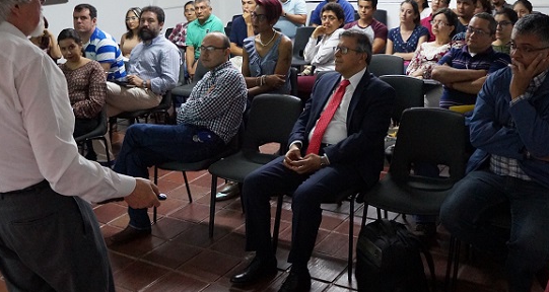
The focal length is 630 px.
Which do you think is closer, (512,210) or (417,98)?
(512,210)

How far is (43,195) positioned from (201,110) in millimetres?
1880

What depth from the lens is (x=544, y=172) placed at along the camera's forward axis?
8.83 feet

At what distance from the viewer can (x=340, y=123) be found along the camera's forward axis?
3230 mm

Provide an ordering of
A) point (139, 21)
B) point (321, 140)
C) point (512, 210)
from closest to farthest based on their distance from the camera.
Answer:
point (512, 210) → point (321, 140) → point (139, 21)

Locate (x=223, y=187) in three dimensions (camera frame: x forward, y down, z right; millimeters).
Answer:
(4329, 284, -351)

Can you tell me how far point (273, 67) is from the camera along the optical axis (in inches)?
178

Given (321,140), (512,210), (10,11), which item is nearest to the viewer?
(10,11)

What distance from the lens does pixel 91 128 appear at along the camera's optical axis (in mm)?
4386

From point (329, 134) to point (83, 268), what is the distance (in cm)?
168

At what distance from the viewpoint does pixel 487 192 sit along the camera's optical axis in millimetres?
2783

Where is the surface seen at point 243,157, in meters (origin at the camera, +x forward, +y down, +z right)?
(3.55, 0.07, -0.18)

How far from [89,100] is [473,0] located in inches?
128

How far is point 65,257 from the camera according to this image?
180 cm

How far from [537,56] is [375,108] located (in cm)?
76

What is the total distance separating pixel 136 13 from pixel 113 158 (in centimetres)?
181

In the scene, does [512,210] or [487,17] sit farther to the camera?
[487,17]

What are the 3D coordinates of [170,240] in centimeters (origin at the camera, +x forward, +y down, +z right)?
(361, 55, -60)

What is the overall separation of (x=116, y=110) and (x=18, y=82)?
3.48 meters

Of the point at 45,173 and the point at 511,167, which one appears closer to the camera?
the point at 45,173

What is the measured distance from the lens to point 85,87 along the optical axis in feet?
14.6

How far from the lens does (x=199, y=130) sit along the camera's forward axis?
3.60 m

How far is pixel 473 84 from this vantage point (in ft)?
11.3
